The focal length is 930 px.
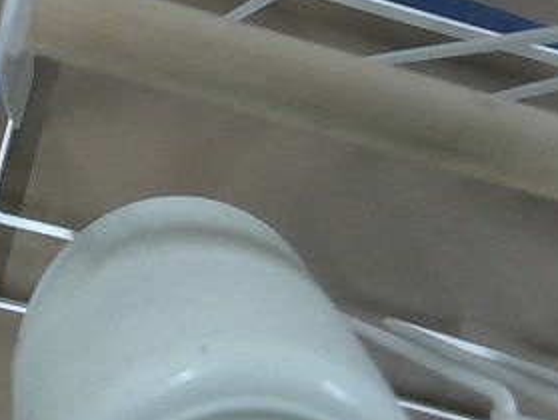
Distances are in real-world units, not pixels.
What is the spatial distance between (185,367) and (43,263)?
0.184 meters

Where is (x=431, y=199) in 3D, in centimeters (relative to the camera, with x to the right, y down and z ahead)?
(5.2, -0.4, 33.2)

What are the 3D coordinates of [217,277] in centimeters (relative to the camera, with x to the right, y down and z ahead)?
(-1.0, 1.1, 15.3)

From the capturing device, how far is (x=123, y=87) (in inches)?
11.99

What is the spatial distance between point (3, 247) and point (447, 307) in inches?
5.98

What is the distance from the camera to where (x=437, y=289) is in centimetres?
33.3

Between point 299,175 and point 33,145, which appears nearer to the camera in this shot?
point 33,145

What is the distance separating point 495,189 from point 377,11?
74 mm

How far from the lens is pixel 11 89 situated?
0.858ft

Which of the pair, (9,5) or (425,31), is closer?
(9,5)

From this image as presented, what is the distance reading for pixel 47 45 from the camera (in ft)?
0.440

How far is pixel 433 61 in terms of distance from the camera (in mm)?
332

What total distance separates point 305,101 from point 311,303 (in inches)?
1.36

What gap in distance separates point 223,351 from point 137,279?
0.033 m

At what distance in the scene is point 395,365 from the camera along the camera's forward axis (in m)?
0.330

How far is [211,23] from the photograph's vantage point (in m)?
0.139

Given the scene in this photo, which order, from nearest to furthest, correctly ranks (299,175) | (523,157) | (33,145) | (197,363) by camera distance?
(197,363), (523,157), (33,145), (299,175)

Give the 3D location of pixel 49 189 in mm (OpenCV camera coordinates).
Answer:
(-75, -7, 299)

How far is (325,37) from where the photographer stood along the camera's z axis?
0.322m

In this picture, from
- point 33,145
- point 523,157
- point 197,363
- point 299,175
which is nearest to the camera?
point 197,363

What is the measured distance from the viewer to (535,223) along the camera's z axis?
34.2cm

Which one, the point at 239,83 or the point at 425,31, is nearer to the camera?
the point at 239,83

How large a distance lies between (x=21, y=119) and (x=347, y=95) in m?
0.176
